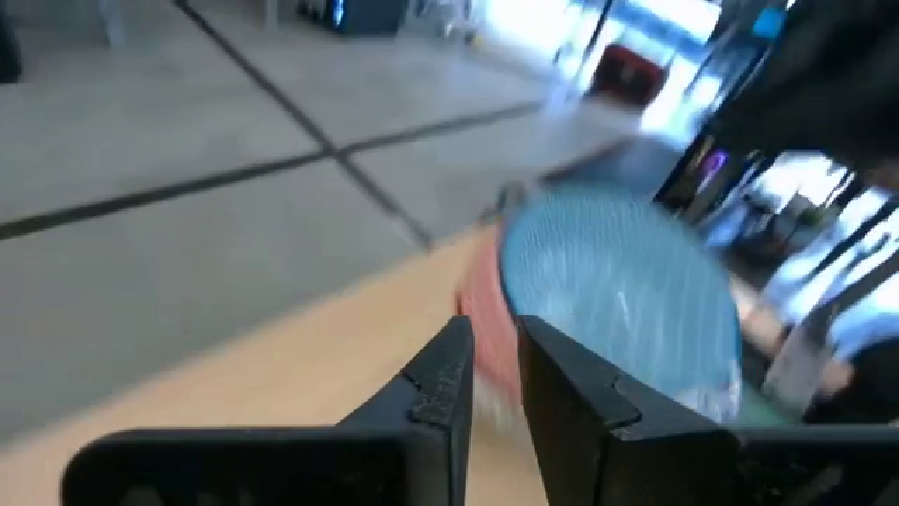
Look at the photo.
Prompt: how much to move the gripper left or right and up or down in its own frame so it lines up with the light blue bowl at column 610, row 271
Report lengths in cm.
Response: Go 7 cm to the right and 3 cm down.

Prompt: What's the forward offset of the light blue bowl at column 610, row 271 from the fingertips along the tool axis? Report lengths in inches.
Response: It's 5 in.

